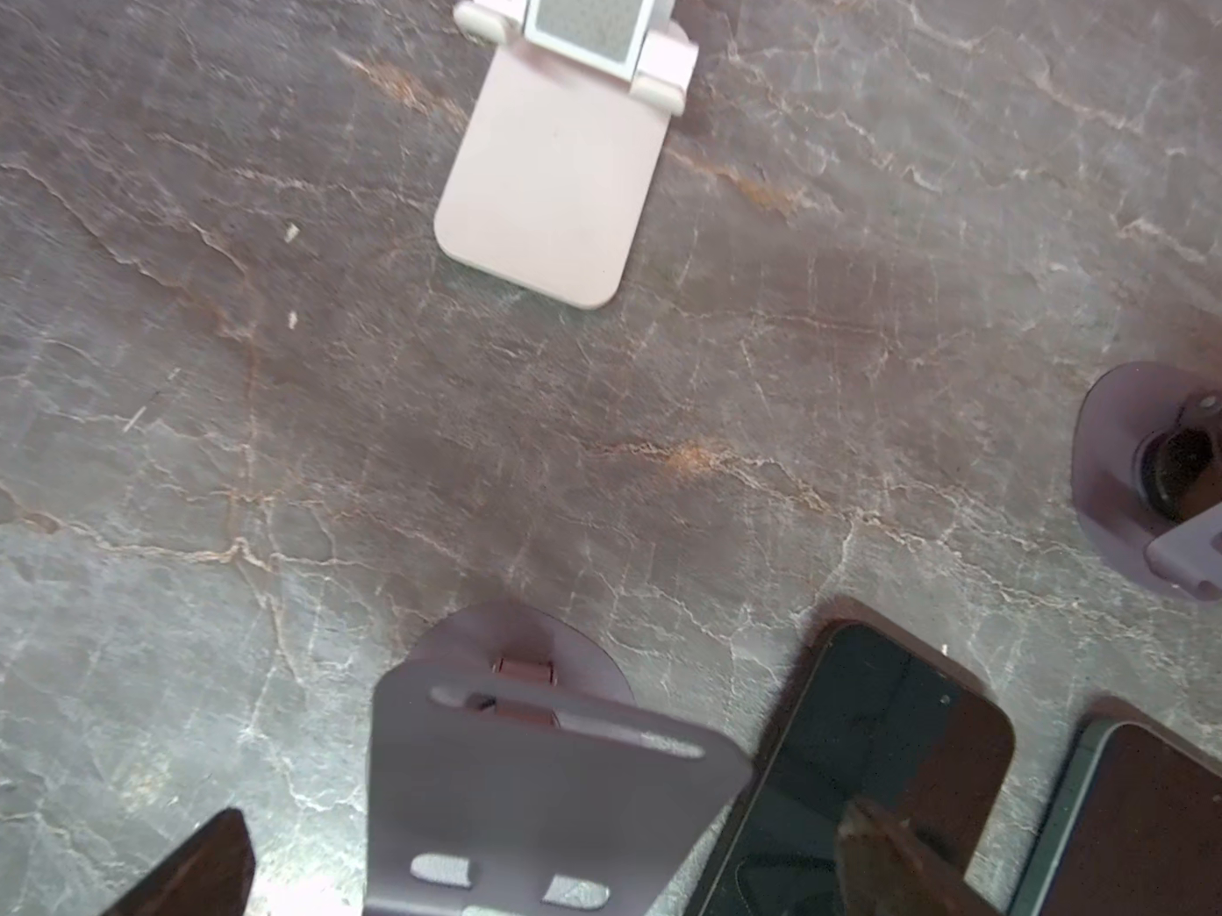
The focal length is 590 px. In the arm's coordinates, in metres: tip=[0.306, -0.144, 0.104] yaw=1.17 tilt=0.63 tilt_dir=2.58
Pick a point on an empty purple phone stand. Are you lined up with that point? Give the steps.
Empty purple phone stand: pixel (531, 817)
Spot straight below the gripper: (542, 820)
Error right in the picture ≈ -0.002 m
Error up in the picture ≈ -0.001 m
Picture right, in the arm's axes = (cos(yaw), sin(yaw)) = (cos(1.17), sin(1.17)) = (0.390, 0.921)
Picture up, in the arm's axes = (-sin(yaw), cos(yaw)) = (-0.921, 0.390)
Move = error right * picture right + error up * picture up = -0.002 * (0.390, 0.921) + (-0.001) * (-0.921, 0.390) = (0.000, -0.002) m
Goal = tip + move = (0.306, -0.144) + (0.000, -0.002) = (0.306, -0.146) m
Distance to move = sqrt(0.000^2 + (-0.002)^2) = 0.002 m
Lined up (within 0.02 m)? 0.002 < 0.02, so yes
